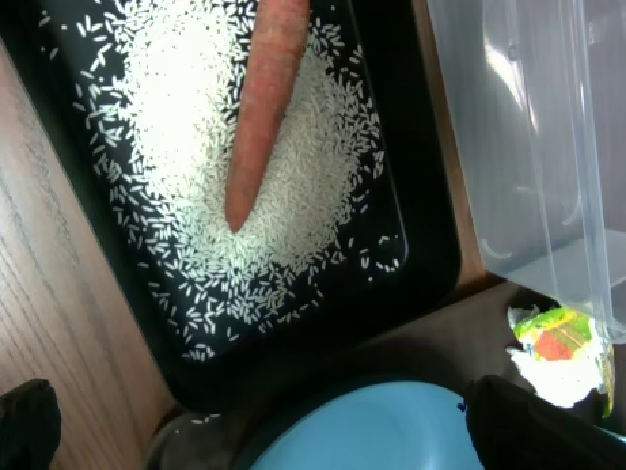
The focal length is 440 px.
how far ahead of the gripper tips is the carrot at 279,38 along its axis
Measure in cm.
16.7
